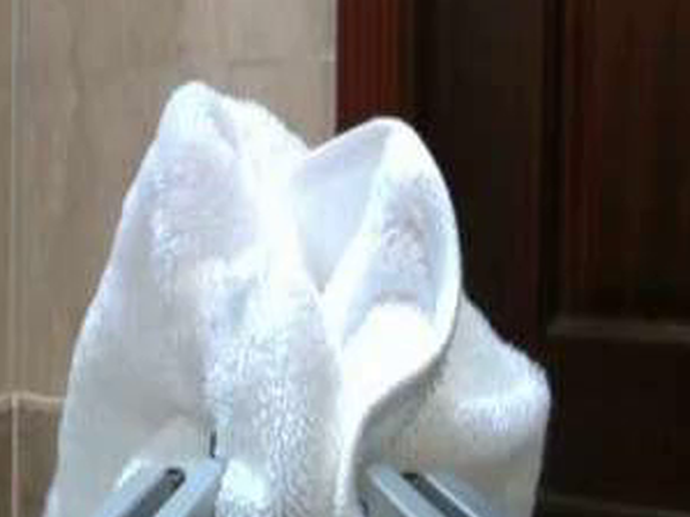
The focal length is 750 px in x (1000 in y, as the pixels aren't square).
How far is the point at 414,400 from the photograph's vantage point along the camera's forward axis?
0.654 feet

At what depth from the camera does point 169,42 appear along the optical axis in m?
0.797

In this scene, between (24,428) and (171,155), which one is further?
(24,428)

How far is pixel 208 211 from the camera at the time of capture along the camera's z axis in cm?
22.0

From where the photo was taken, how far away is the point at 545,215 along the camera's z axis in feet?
2.662

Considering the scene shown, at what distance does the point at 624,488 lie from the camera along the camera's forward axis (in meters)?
0.810

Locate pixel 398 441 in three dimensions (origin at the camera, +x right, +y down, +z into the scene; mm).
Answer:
(13, 35, 201)

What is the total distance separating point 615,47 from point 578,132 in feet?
0.236

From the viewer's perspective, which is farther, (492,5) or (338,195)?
(492,5)

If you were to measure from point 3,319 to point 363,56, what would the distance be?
1.527 ft

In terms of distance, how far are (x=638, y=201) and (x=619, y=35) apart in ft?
0.412

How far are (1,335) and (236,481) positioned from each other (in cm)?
74.8

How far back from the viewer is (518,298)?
2.692 ft

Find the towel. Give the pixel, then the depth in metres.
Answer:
(291, 326), 0.191 metres

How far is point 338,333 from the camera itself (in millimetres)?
202

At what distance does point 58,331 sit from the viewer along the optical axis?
83.0 cm

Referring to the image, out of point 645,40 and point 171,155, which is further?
point 645,40

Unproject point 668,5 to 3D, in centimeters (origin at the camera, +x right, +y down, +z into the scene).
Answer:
(31.2, -18.7, 78.1)
